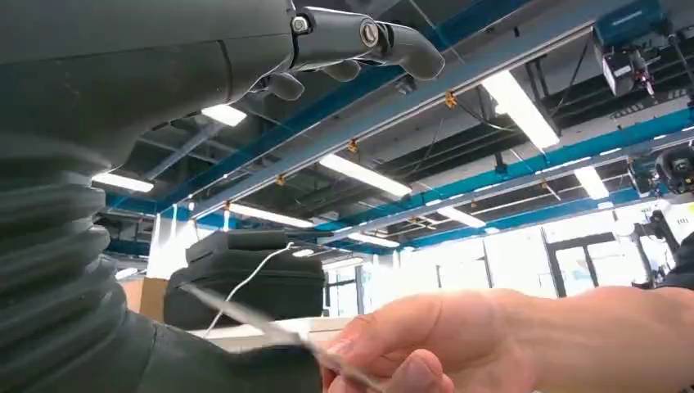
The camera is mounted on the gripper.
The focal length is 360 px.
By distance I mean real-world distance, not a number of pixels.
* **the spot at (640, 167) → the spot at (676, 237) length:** 8.5 ft.
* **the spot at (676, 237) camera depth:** 5.0 ft.
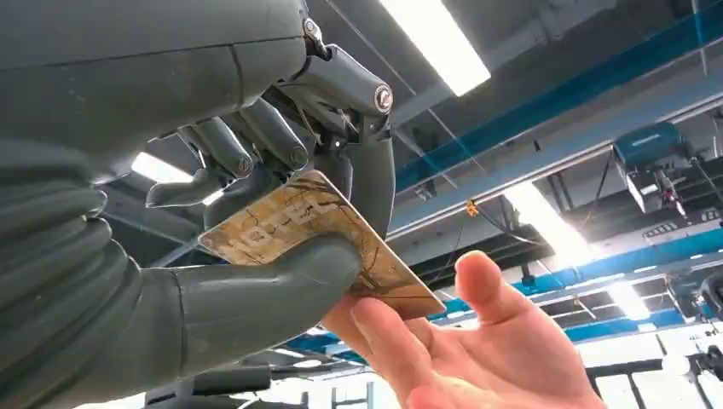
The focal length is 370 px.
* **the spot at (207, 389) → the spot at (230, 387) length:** 0.1 ft.
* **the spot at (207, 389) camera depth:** 1.6 ft.
